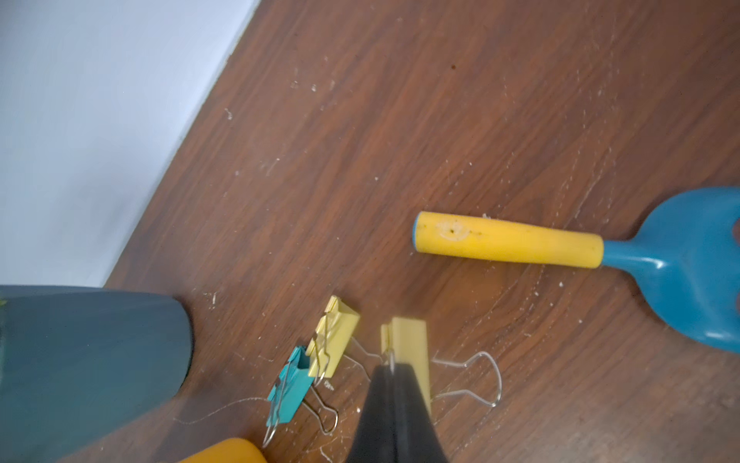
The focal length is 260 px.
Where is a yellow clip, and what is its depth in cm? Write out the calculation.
Location: (340, 319)
Edges: (315, 332), (346, 347)
Apparent size = √((346 − 315)² + (347 − 332)²) = 34 px
Physical size ≈ 2.7 cm
Depth = focal length × physical size / apparent size = 260 × 2.7 / 34 = 20.6 cm
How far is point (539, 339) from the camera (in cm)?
15.1
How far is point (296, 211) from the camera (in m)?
0.246
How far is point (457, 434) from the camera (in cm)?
16.1
